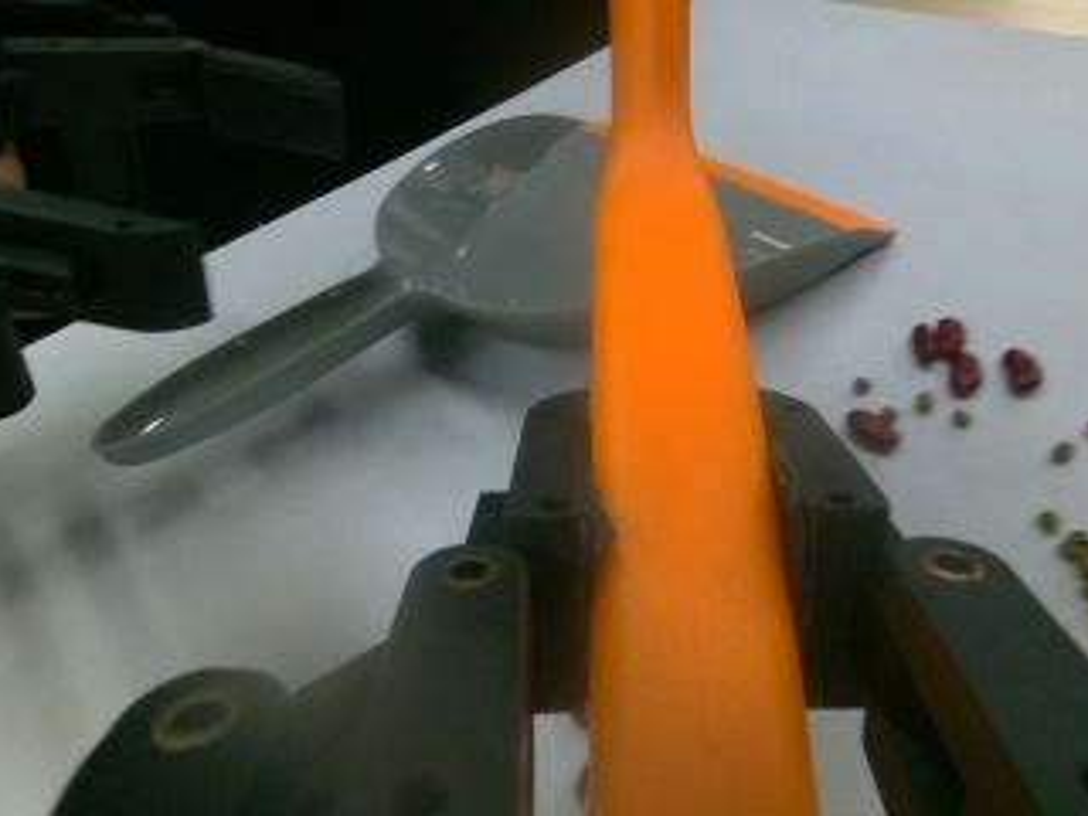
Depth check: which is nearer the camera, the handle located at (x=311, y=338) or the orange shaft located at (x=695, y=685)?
orange shaft

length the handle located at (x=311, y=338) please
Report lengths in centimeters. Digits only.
9.9

